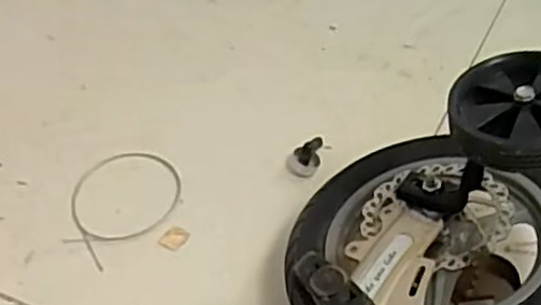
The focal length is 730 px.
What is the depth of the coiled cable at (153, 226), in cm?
80.2
